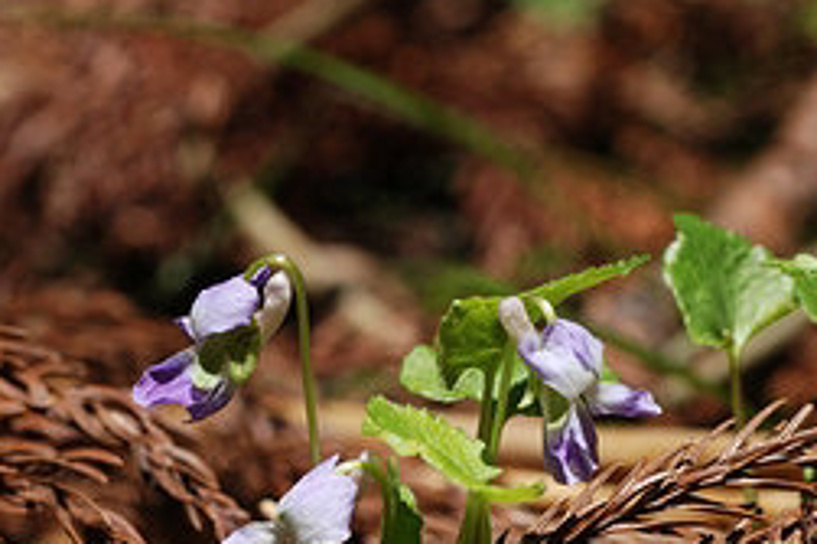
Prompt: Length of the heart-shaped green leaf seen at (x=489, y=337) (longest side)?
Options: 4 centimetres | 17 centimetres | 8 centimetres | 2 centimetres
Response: 4 centimetres

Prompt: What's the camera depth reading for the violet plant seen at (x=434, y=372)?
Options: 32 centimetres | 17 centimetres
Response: 32 centimetres

